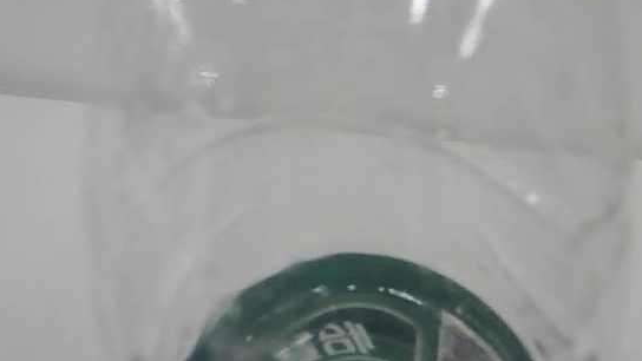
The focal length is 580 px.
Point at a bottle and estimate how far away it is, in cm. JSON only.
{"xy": [358, 190], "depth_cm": 31.1}
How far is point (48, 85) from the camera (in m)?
0.38
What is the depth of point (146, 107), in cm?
35.8
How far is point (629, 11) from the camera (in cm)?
33.3
